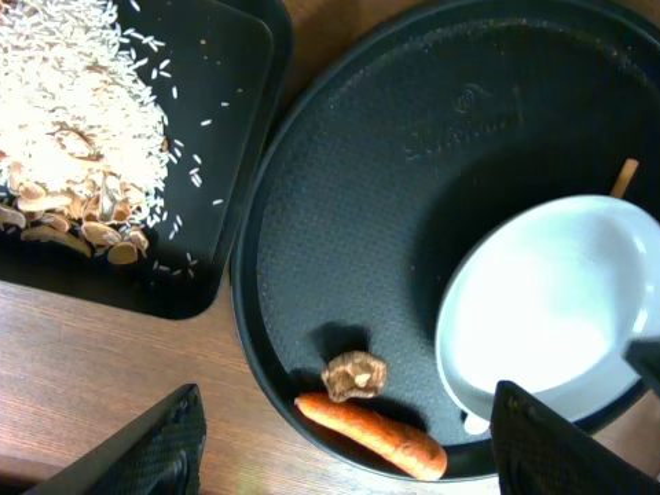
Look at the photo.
Which of the image's two halves, right or left, should you print if you want the part of the round tray @ (483, 112) out of the print?
[A] right
[B] left
=> B
For the round tray @ (483, 112) to come late in a sideways sweep across the picture, which side should the sweep start on, right or left?
[A] right
[B] left
=> B
